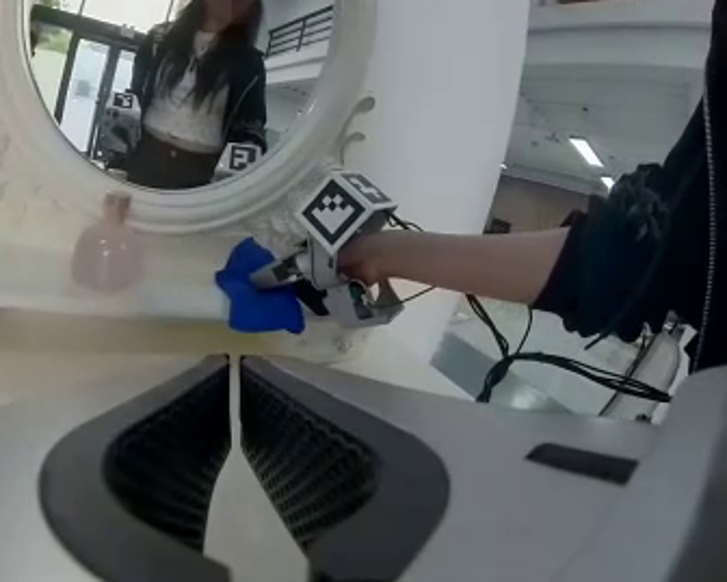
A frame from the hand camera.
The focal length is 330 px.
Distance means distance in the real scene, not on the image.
the spot at pixel <293, 444>–the spot at pixel <195, 44> distance ... 45.4 centimeters
farther one between the spot at pixel <72, 50> and the spot at pixel <273, 3> ... The spot at pixel <273, 3>
the spot at pixel <195, 44> camera depth ... 30.0 centimeters
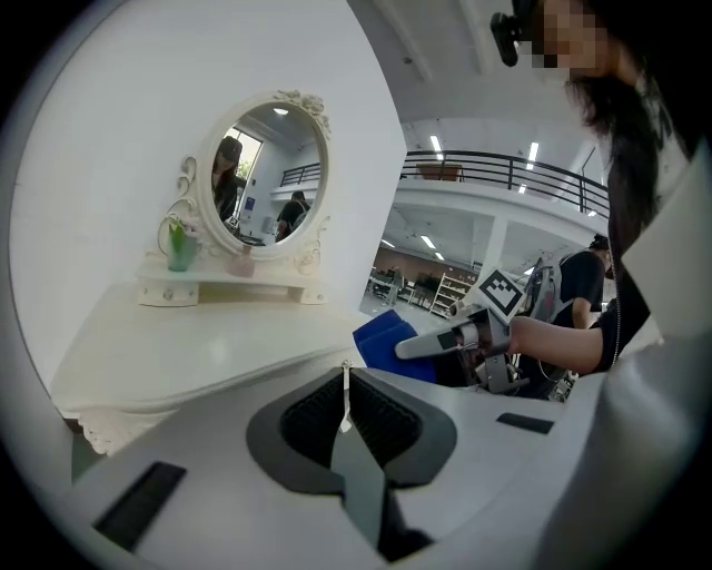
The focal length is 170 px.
the spot at pixel <274, 263>–the spot at pixel <460, 154> distance ... 381.9 centimeters
farther one between the spot at pixel <463, 178> and the spot at pixel <201, 258> ... The spot at pixel <463, 178>
the spot at pixel <460, 154> camera depth ... 240.6 centimeters
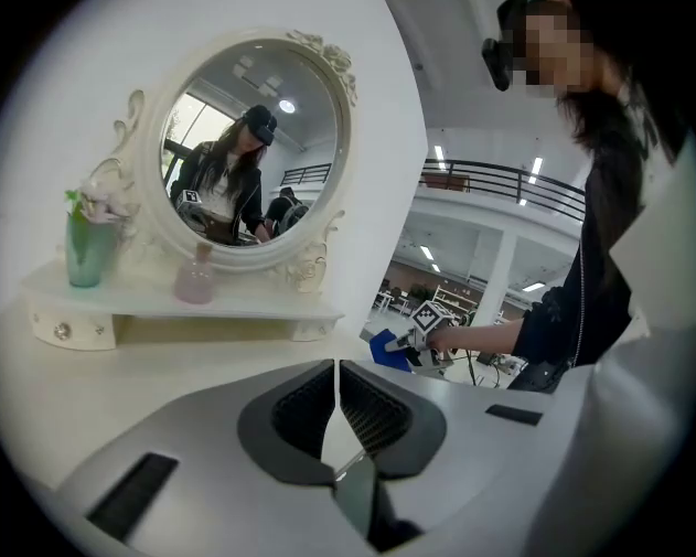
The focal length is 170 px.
the spot at pixel <299, 222>–the spot at pixel <257, 301> distance ... 25.2 centimeters
farther one between the spot at pixel <468, 165> and the spot at pixel <257, 301> ... The spot at pixel <468, 165>
the spot at pixel <237, 162> camera depth ... 28.2 centimeters
